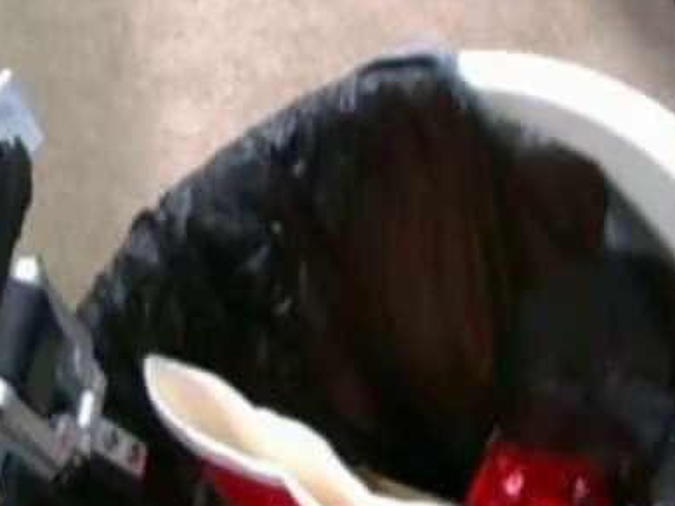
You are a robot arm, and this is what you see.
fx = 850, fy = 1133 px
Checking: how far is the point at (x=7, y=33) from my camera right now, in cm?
approximately 113.6 centimeters

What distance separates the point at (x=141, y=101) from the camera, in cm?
approximately 110.1 centimeters

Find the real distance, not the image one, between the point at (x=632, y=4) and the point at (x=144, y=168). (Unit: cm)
approximately 94.5 centimeters

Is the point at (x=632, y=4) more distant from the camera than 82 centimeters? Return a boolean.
true

